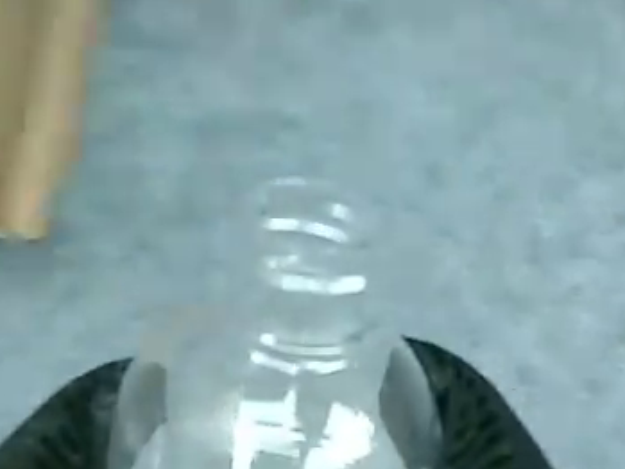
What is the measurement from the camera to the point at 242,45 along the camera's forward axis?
0.208 m

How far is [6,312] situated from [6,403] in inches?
1.08

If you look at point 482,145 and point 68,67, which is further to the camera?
point 482,145

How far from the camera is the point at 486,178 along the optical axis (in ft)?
0.727

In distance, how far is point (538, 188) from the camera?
224 millimetres

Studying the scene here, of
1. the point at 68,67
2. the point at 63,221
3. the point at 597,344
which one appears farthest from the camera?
the point at 597,344

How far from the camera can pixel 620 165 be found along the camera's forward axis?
0.733 feet

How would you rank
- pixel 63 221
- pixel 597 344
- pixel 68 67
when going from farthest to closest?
pixel 597 344, pixel 63 221, pixel 68 67

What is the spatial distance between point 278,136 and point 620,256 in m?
0.103

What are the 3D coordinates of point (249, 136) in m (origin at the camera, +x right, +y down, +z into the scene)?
(-0.017, -0.026, 0.214)

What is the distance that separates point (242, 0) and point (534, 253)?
0.348 ft

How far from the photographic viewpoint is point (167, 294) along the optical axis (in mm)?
224

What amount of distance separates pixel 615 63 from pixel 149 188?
0.129 meters

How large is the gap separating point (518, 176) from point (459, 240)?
24 mm

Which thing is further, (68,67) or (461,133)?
(461,133)

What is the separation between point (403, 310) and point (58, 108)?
111mm

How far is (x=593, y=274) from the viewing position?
0.759 feet

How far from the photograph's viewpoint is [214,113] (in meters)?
0.212

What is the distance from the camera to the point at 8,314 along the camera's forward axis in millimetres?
222

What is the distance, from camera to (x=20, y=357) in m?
0.226

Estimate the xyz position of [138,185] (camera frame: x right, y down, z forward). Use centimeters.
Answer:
(-4.7, -1.3, 21.6)

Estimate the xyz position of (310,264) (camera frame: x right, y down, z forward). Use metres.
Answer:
(0.000, 0.008, 0.222)
